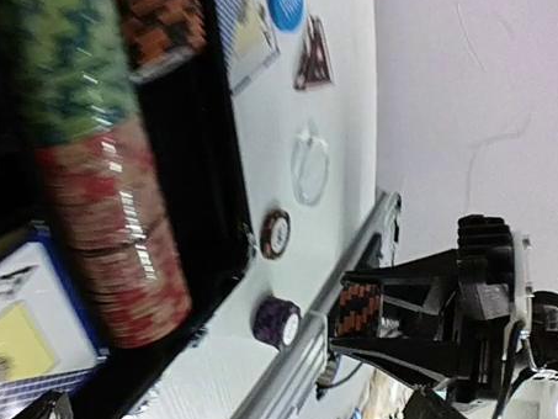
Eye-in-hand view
The depth of point (208, 132) is 7.4 in.
Point (317, 163) sits 14.7 in from the camera.
The picture puts the dark triangular button near (314, 36) at a depth of 13.3 in.
